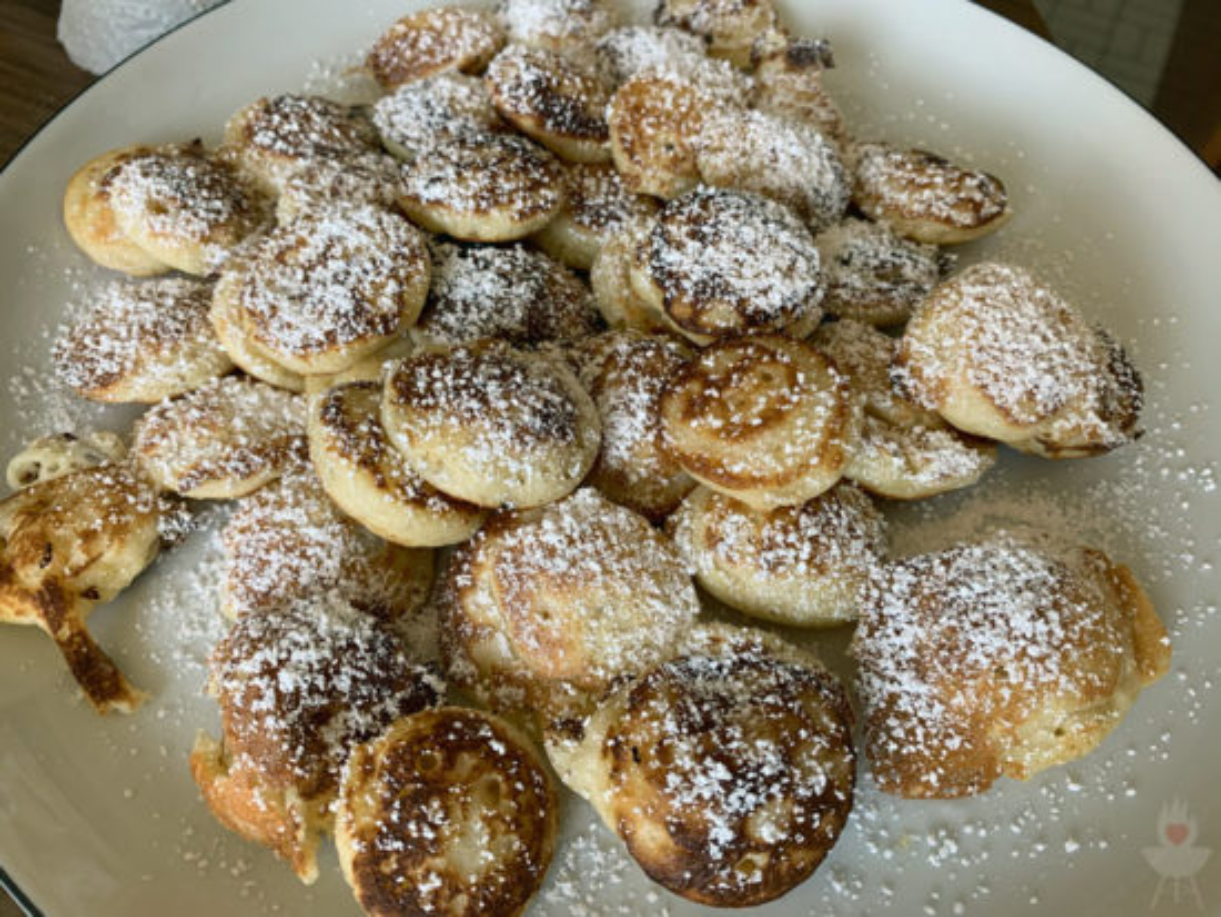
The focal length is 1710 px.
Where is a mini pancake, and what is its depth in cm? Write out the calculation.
Pixel: (1000, 662)
Opposite edges: (864, 716), (1151, 605)
Apparent span = √((1151 − 864)² + (716 − 605)²) = 308 px
Physical span ≈ 5.8 cm
Depth = focal length × physical span / apparent span = 1710 × 5.8 / 308 = 32.2 cm
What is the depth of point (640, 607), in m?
0.327
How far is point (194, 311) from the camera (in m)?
0.361
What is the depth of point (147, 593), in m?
0.342
